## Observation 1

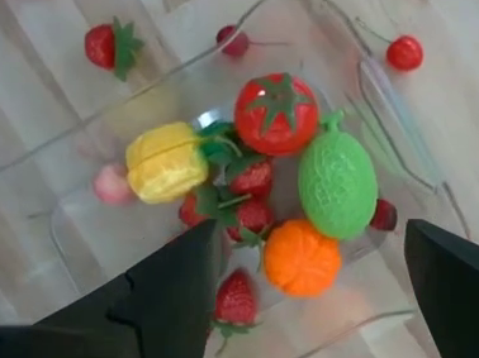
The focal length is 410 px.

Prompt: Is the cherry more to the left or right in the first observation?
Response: right

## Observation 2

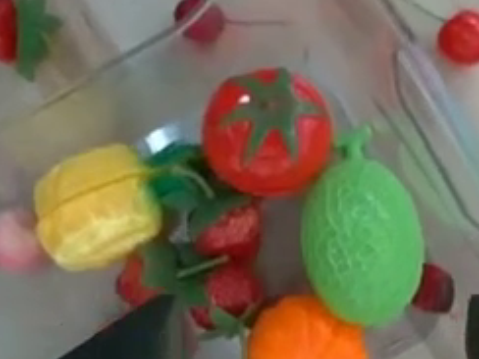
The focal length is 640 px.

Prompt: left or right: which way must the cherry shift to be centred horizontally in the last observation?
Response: left

